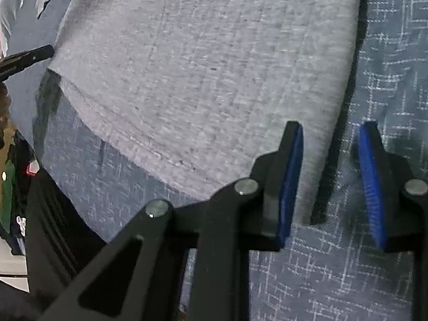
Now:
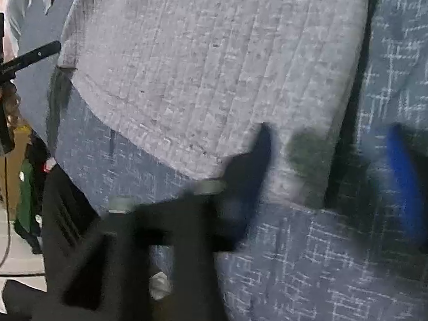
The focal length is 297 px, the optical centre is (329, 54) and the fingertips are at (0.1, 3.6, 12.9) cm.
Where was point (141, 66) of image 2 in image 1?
[136, 81]
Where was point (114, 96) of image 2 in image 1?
[107, 109]
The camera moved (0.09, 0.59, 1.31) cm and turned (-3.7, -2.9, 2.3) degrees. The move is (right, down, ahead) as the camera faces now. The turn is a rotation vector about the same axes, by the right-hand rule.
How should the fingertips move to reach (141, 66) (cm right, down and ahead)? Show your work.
Match in image 1: (136, 81)
Lens distortion: too large to triangulate
Estimated depth: about 21.7 cm
Right of the camera: about -16.1 cm
Down from the camera: about 1.0 cm
Offset = (right, down, depth) - fingertips = (-16.1, 1.0, 21.7) - (0.1, 3.6, 12.9) = (-16.2, -2.6, 8.8) cm
Would closing now pinch that exact spot? no
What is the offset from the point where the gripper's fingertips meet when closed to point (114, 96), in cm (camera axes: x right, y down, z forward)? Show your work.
Match in image 1: (107, 109)
Lens distortion: too large to triangulate
Estimated depth: about 23.0 cm
Right of the camera: about -20.8 cm
Down from the camera: about 4.1 cm
Offset = (right, down, depth) - fingertips = (-20.8, 4.1, 23.0) - (0.1, 3.6, 12.9) = (-20.9, 0.5, 10.1) cm
Would closing now pinch that exact spot? no
